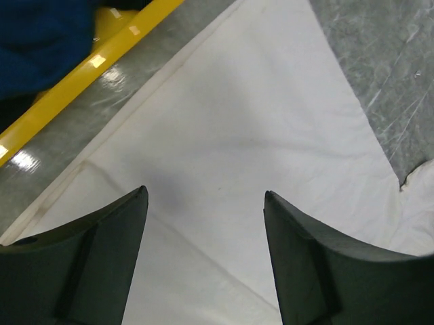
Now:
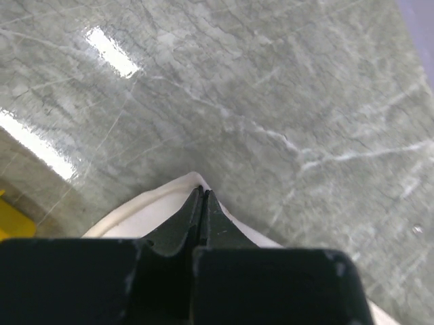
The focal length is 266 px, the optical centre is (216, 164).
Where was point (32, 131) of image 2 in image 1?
out of view
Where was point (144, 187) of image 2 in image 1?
out of view
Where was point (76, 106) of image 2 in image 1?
out of view
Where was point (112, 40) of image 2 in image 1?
out of view
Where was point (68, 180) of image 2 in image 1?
out of view
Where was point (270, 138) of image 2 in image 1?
out of view
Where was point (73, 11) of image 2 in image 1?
out of view
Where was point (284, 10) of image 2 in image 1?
out of view
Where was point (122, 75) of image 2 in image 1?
out of view
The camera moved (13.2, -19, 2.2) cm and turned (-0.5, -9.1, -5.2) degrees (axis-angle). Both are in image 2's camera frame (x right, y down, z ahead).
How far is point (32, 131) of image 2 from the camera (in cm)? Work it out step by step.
In image 1: out of view, so can't triangulate
Depth by eye ≈ 18.8 cm
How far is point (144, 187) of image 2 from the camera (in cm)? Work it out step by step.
In image 1: out of view, so can't triangulate
Depth by eye ≈ 22.0 cm
